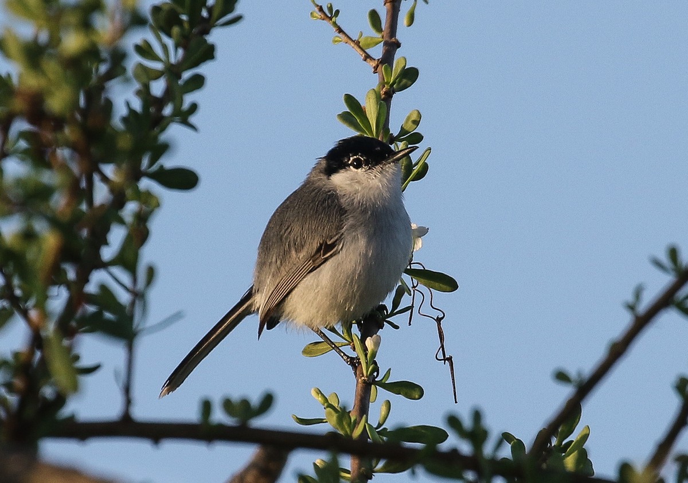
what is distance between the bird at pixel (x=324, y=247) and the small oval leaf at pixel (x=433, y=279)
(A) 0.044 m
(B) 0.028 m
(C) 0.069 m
(C)
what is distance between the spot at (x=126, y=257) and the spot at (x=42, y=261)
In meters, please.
0.013 m.
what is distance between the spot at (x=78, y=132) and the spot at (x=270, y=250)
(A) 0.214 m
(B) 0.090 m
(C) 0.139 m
(A)
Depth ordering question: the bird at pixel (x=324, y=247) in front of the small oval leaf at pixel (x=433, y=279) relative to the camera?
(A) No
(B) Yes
(A)
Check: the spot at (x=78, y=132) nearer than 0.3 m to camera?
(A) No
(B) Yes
(B)
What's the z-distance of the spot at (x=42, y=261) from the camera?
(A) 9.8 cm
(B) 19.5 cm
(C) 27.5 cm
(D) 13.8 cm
(B)
